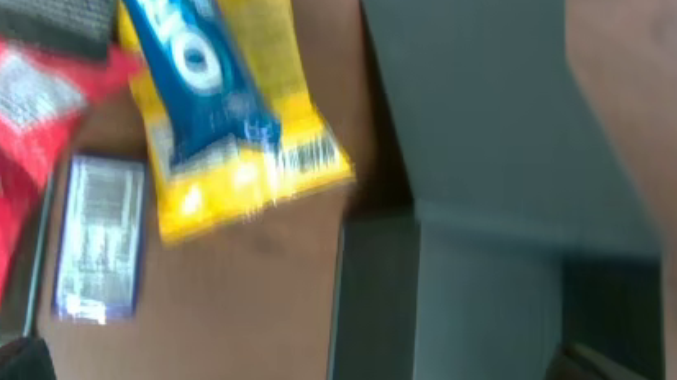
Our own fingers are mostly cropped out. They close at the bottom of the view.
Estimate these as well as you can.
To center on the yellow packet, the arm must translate left.
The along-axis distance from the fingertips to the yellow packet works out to 18 centimeters.
